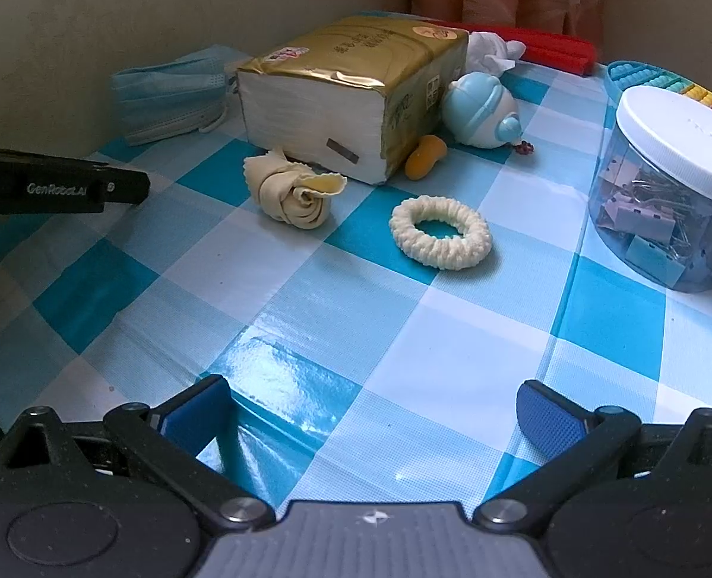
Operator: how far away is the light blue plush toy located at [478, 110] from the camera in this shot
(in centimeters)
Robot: 24.0 cm
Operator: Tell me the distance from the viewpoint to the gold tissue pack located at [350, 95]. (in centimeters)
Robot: 20.6 cm
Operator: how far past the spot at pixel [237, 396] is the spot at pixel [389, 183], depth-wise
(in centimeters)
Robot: 8.5 cm
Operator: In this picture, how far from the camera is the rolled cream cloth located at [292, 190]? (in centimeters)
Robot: 20.2 cm
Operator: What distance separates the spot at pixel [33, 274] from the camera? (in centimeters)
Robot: 20.2 cm
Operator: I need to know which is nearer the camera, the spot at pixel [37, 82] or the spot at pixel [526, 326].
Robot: the spot at pixel [526, 326]
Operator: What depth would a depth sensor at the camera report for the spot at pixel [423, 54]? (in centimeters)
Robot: 22.8 cm
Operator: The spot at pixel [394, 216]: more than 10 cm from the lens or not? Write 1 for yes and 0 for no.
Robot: 1
